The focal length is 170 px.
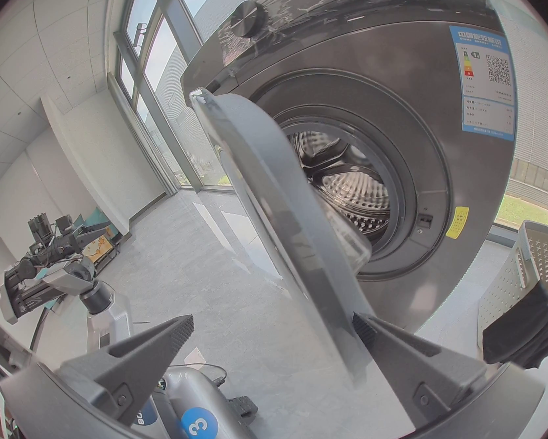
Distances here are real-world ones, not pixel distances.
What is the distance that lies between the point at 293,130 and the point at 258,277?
28.56 inches

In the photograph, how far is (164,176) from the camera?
2956 millimetres

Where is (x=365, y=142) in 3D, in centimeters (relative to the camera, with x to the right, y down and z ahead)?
(12.3, -10.5, 20.6)

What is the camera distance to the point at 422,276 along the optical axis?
25.2 cm

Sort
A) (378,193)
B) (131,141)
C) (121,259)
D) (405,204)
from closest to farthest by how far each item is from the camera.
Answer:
(405,204) < (378,193) < (121,259) < (131,141)

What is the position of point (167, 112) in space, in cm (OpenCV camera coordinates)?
(-140.9, -146.2, 185.2)

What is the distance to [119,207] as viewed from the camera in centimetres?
262.4

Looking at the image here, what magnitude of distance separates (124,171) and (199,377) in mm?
3809

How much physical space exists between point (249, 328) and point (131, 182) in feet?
11.974

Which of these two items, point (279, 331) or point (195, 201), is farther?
point (195, 201)

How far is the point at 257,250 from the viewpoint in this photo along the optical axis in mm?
1005

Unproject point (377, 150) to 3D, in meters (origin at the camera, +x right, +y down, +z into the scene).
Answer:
(0.138, -0.094, 0.202)

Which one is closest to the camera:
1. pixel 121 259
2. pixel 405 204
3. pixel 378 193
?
pixel 405 204

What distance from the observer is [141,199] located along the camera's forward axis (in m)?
2.930

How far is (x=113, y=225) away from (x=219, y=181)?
80.29 inches

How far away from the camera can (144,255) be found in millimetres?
1539

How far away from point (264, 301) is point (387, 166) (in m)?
0.696

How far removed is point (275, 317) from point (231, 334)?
0.683 ft

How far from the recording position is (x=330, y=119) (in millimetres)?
215

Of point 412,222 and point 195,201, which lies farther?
point 195,201

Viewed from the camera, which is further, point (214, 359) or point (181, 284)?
point (181, 284)

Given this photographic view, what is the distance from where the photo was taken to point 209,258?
3.616 feet

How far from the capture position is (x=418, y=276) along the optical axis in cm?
25.9
